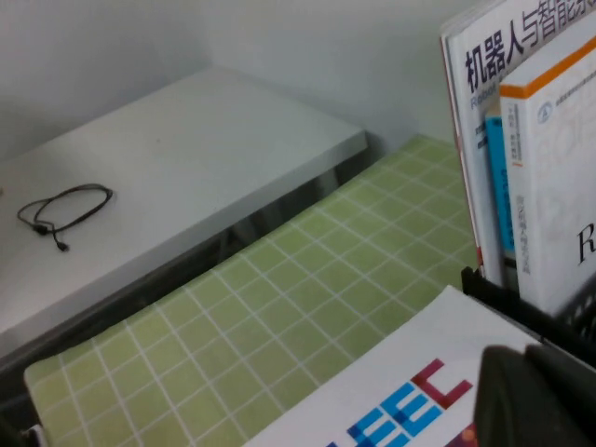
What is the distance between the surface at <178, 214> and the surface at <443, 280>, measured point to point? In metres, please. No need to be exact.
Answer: Roughly 0.39 meters.
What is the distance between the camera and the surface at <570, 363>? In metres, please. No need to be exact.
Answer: Roughly 0.10 meters.
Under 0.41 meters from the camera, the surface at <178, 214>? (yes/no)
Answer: No.
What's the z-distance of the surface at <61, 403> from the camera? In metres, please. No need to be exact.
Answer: Roughly 0.59 meters.
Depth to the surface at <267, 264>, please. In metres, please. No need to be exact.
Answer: Roughly 0.67 meters.
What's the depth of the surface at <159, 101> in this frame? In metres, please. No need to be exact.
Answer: Roughly 1.15 meters.
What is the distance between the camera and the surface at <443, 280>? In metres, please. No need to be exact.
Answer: Roughly 0.57 meters.
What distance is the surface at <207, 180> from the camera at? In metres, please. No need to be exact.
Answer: Roughly 0.85 meters.
